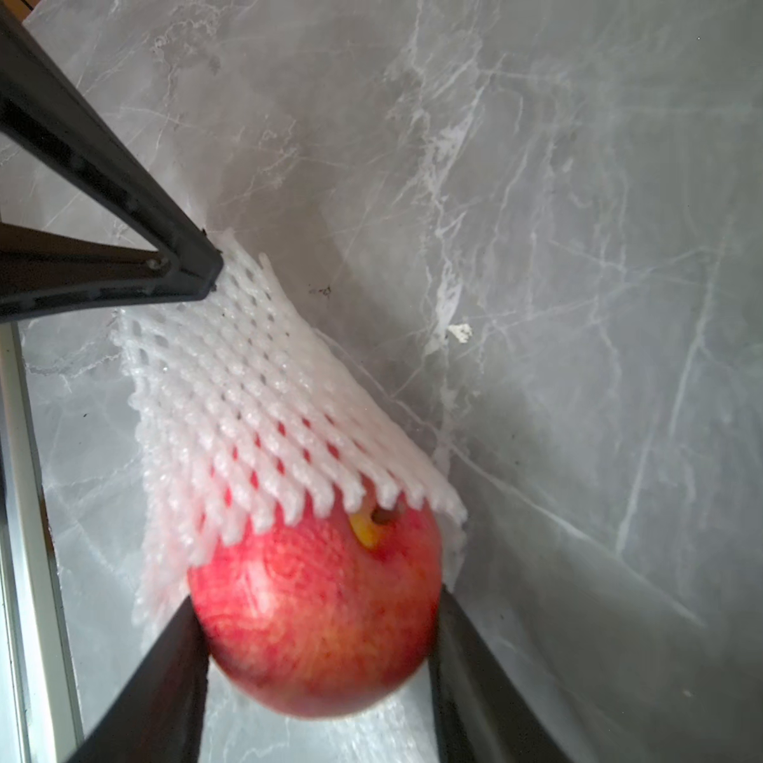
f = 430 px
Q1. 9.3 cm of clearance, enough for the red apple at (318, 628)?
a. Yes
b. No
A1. a. Yes

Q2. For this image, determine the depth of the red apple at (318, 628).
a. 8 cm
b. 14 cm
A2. a. 8 cm

